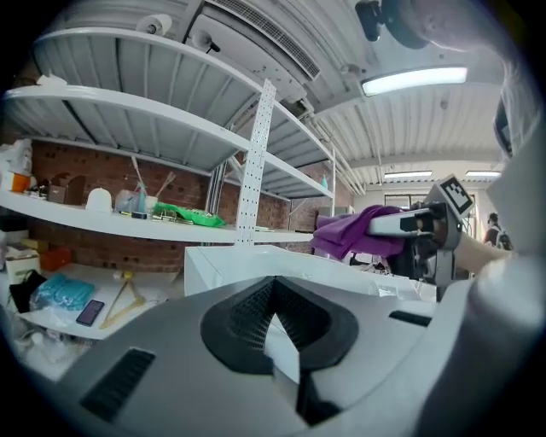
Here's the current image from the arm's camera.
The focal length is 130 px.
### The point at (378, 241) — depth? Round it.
6 in

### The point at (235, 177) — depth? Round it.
43 in

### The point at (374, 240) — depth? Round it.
6 in

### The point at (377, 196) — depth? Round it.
156 in

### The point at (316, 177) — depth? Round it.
93 in

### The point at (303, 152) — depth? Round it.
50 in

